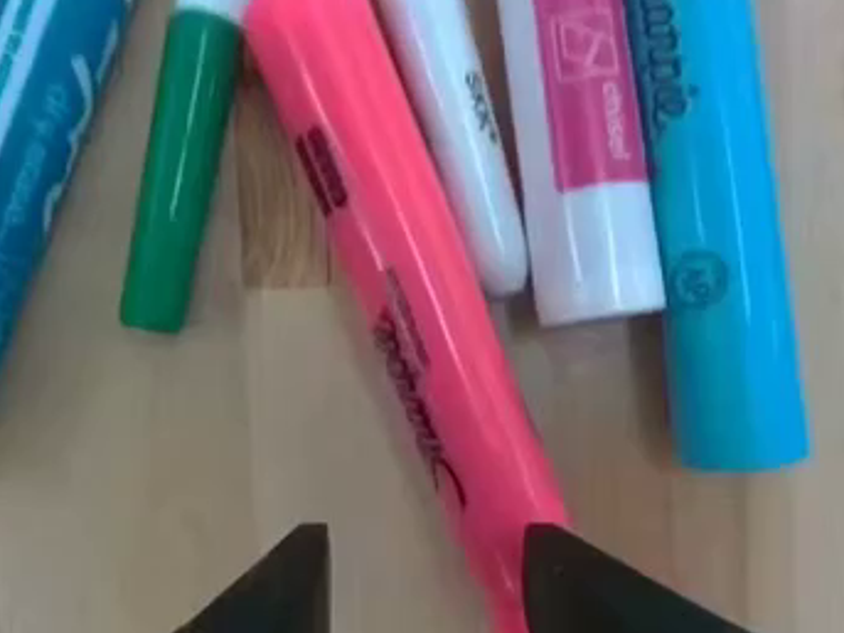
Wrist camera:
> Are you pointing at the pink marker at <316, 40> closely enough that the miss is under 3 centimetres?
no
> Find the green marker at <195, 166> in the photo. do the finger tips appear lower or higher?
lower
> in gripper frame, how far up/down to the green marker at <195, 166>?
4.8 centimetres up
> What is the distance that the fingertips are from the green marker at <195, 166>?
6.4 centimetres
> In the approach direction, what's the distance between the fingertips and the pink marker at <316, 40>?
2.6 centimetres
